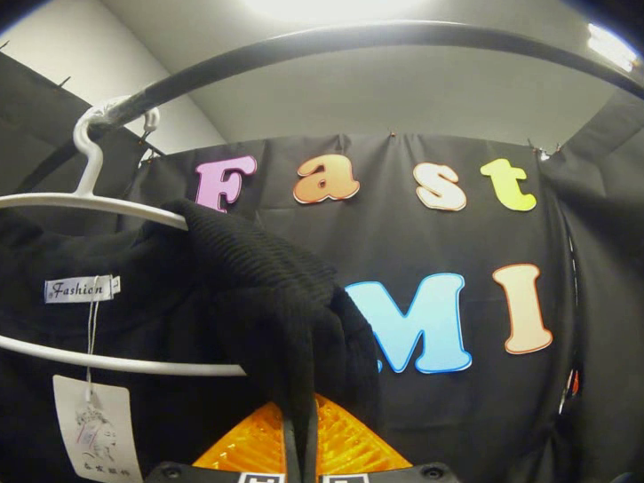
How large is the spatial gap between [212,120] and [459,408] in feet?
10.590

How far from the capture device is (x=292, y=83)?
2206 millimetres

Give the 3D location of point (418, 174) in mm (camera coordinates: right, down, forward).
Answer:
(345, -277, 954)

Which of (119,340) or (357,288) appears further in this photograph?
(357,288)

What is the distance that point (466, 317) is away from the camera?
66.2cm

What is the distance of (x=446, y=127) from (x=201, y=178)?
8.067 feet

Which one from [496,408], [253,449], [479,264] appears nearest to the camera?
[253,449]

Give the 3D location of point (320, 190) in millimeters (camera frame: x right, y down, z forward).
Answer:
(-5, -203, 978)

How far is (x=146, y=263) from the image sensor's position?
0.140m

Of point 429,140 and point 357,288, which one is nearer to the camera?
point 357,288

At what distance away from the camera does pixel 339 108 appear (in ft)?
8.097

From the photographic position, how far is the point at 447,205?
0.859 meters

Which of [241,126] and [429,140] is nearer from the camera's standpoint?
[429,140]

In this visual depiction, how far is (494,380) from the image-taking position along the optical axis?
1.835ft

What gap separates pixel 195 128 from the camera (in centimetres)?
247.1

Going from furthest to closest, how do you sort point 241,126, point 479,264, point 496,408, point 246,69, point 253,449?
point 241,126
point 479,264
point 496,408
point 246,69
point 253,449

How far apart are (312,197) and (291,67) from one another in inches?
74.23

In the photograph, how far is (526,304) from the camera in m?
0.640

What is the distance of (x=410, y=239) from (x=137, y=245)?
0.764 metres

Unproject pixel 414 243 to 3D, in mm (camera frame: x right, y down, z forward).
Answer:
(271, 3, 803)

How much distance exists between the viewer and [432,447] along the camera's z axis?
0.496 m

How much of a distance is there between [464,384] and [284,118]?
2.839 m

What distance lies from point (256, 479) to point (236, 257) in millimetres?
97
